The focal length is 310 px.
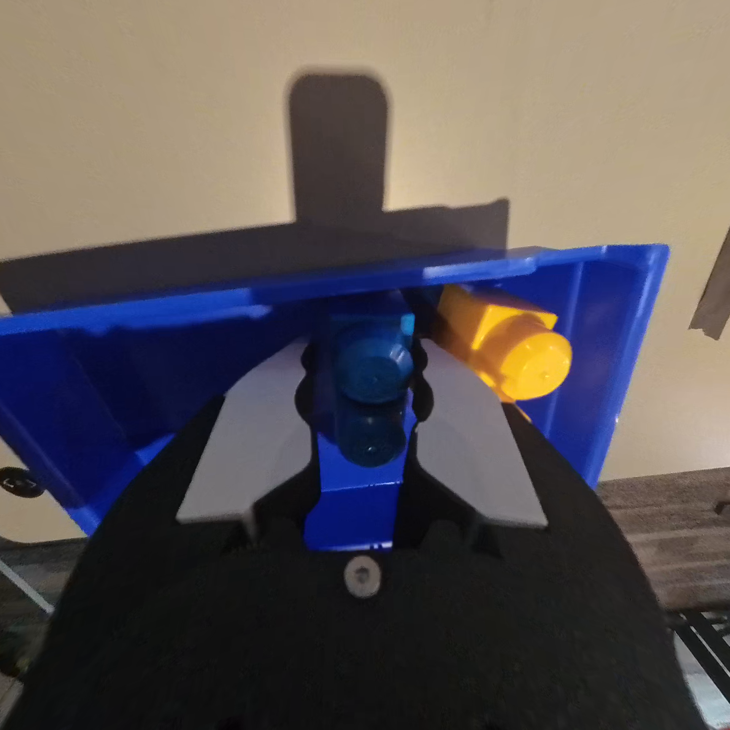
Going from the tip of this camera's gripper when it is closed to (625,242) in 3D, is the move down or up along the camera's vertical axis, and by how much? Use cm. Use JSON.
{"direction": "up", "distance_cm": 6.2}

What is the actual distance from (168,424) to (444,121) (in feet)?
0.847

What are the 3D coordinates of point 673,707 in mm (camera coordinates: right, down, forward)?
(41, 45, 41)

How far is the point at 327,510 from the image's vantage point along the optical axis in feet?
0.815

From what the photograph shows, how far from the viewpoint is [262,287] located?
86mm

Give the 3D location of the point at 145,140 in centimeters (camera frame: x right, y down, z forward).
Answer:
(-10.7, -11.0, 14.9)

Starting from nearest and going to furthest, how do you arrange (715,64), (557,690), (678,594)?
(557,690) < (715,64) < (678,594)

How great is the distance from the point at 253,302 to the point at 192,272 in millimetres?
120

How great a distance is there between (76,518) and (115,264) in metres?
0.166

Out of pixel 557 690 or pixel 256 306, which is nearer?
pixel 557 690

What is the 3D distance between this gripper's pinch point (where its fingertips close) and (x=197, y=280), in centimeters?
11.4

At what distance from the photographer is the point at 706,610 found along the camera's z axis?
6.306 ft

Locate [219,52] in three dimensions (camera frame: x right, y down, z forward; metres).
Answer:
(-0.064, -0.138, 0.136)

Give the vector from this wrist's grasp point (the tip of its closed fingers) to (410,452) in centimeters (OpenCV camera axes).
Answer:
(1.1, 3.1, -6.8)

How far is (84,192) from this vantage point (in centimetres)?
15.9

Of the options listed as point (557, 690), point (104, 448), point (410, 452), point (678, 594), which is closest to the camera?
point (557, 690)

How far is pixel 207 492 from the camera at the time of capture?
0.066m

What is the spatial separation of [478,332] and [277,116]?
14.0cm

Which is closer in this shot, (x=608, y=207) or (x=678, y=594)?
(x=608, y=207)

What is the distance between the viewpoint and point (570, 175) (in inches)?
6.40

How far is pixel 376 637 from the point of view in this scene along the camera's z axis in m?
0.043

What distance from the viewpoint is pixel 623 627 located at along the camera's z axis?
1.87 inches

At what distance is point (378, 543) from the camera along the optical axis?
0.730ft

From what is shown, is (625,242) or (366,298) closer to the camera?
(366,298)

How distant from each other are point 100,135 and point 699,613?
3.221 m

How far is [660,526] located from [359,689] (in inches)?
84.74

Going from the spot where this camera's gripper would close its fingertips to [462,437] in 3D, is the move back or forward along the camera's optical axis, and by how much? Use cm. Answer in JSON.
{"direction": "back", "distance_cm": 6.4}
